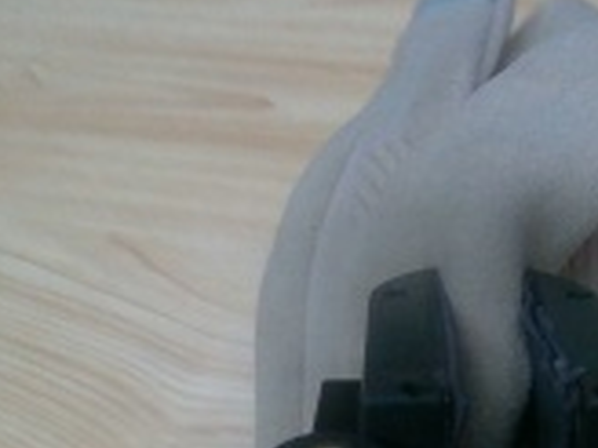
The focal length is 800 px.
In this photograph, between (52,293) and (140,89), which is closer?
(52,293)

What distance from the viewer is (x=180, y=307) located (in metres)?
0.211

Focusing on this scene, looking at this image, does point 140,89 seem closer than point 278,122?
No

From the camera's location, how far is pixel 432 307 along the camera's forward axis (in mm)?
93

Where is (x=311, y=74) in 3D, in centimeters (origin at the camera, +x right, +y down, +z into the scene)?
(0.5, -4.6, 25.6)

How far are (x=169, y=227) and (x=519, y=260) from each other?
139 millimetres

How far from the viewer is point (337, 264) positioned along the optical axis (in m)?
0.121

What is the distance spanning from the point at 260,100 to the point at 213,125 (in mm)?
17

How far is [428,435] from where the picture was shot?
7.3 centimetres

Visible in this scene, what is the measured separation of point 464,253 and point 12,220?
18.1 cm

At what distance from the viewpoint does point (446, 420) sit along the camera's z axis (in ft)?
0.239

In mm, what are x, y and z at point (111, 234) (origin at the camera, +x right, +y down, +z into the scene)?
(-53, 4, 237)

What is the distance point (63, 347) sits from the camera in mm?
215

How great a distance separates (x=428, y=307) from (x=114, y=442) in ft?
0.400

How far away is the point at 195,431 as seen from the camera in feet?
0.612

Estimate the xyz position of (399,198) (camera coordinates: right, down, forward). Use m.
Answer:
(0.016, -0.004, 0.124)

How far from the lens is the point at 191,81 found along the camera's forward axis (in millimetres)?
271

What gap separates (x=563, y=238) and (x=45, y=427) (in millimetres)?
141

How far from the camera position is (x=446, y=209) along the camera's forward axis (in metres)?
0.116
